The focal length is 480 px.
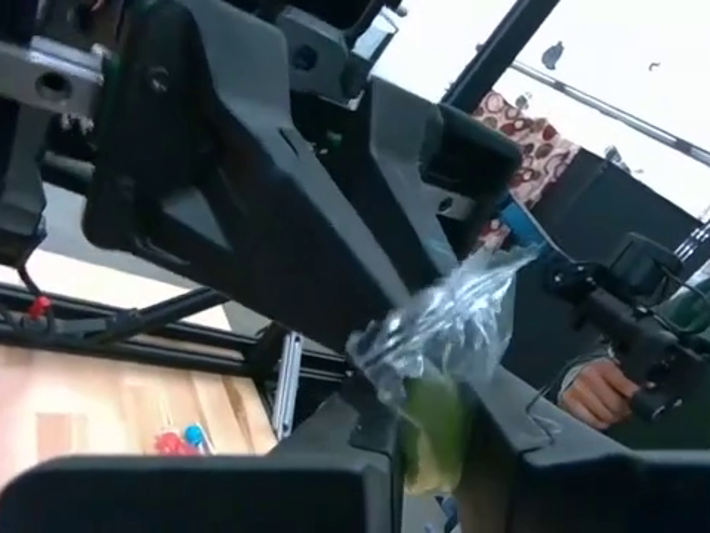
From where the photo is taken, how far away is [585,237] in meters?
2.124

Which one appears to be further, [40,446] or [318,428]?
[40,446]

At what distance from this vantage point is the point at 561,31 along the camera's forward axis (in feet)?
11.791

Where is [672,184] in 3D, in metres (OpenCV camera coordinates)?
(1.953, -0.507, 2.838)

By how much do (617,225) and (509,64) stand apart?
5.891 ft

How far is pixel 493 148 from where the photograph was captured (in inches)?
6.59

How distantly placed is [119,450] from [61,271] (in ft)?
0.876

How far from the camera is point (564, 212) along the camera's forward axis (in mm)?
2205

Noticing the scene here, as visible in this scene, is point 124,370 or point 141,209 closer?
point 141,209

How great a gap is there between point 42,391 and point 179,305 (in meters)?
0.154

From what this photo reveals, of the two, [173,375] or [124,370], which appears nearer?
[124,370]

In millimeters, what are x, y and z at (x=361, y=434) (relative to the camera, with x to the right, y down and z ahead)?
(1, 22, 62)

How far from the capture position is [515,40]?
0.529 meters

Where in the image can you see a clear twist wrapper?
(451, 319)

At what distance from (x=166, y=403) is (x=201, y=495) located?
580mm

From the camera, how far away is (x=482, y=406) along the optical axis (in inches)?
2.77

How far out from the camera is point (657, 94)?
3.078 m

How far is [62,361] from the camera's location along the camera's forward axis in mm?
516
